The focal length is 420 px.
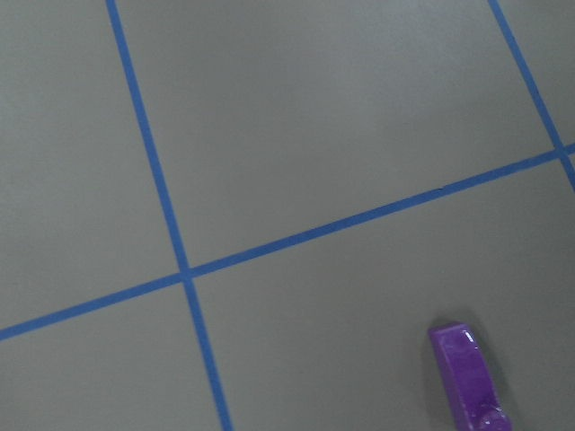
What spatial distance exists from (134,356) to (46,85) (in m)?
0.294

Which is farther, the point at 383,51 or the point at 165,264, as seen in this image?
the point at 383,51

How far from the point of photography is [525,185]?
423mm

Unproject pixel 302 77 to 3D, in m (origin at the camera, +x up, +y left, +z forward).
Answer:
(0.148, -0.015, 0.441)

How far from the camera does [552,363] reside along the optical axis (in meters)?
0.396

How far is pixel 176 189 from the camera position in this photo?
42.1 cm

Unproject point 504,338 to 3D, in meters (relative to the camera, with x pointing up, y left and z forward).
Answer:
(-0.115, -0.207, 0.400)

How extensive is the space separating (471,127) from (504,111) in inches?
1.58

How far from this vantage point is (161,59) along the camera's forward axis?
1.455ft

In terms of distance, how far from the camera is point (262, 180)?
1.387 feet

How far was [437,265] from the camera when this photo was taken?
410 mm

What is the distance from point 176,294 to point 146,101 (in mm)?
203

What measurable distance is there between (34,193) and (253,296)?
0.244 meters

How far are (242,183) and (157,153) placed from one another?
0.092m

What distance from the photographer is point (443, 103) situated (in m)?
0.437

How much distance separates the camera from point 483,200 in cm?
42.0

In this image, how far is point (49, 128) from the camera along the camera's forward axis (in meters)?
0.430

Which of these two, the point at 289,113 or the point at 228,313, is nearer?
the point at 228,313

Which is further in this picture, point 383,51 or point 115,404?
point 383,51

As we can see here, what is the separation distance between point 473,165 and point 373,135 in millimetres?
106

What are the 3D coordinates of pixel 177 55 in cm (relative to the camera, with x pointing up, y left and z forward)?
(17.3, 11.8, 44.4)
